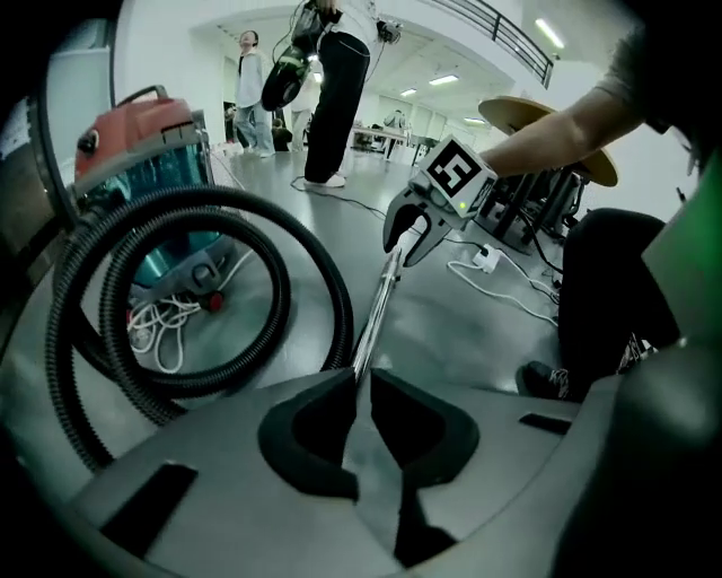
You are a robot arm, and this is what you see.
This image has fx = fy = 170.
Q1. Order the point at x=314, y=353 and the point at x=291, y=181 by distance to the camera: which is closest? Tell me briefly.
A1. The point at x=314, y=353 is the nearer one.

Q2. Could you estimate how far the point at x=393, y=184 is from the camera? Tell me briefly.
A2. 124.2 centimetres from the camera.

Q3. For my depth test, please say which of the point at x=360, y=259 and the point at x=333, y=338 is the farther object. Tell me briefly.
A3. That's the point at x=360, y=259.

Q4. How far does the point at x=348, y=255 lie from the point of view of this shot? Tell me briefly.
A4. The camera is 49.6 centimetres from the point at x=348, y=255.

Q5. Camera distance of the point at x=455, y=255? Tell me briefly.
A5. I'd say 61.3 centimetres.

